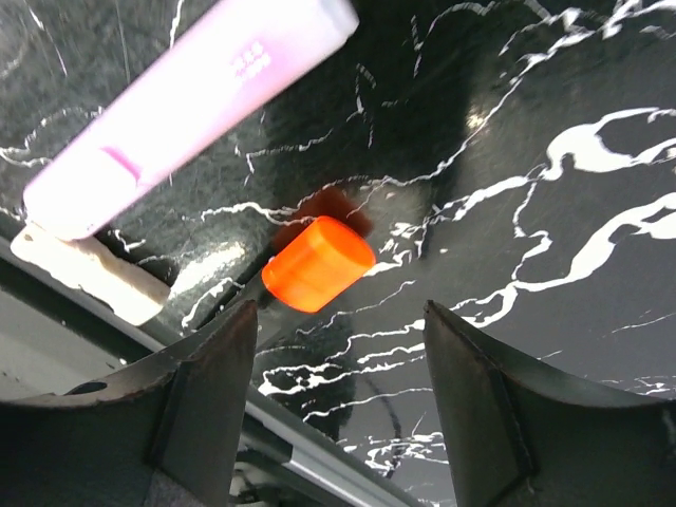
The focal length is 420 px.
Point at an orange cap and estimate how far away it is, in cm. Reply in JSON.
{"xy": [317, 264], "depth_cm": 13.2}
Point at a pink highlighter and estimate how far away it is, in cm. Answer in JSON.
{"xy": [190, 100], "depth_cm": 10.4}
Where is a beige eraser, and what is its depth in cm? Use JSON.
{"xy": [90, 268], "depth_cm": 15.2}
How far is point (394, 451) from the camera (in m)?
0.27
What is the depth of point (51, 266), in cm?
15.1
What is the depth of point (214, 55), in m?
0.10
